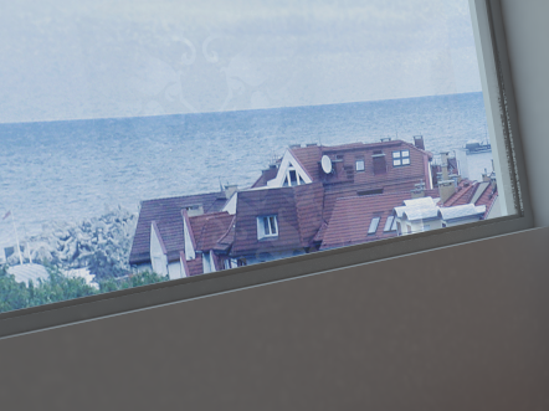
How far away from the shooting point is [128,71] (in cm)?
375

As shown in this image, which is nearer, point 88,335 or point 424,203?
point 88,335

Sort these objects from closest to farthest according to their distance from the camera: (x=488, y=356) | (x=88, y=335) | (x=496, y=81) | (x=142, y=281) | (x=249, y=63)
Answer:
1. (x=88, y=335)
2. (x=142, y=281)
3. (x=249, y=63)
4. (x=488, y=356)
5. (x=496, y=81)

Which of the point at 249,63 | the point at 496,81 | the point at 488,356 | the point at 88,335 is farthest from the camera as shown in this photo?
the point at 496,81

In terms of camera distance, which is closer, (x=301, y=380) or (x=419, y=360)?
(x=301, y=380)

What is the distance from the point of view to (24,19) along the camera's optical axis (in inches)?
141

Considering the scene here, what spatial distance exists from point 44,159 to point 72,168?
0.10 metres

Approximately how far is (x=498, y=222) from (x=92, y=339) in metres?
1.84

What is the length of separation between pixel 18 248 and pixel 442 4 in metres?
2.01

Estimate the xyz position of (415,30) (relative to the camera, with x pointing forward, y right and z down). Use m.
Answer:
(4.39, 0.56, -0.69)

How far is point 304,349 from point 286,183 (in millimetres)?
615

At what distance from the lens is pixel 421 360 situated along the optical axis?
4101 millimetres

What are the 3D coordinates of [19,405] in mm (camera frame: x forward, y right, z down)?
(3326, -764, 601)

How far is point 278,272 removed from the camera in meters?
3.94

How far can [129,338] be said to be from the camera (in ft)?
11.6

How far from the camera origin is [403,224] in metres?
4.28

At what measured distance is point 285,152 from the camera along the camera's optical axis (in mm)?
4034

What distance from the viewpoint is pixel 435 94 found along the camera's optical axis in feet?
14.5

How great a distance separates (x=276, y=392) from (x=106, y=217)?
0.83 meters

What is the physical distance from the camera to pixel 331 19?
419 cm

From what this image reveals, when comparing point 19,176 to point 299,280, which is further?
point 299,280

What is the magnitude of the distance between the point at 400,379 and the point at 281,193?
0.82 meters

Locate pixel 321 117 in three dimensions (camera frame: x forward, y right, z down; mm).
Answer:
(4128, 175, -326)
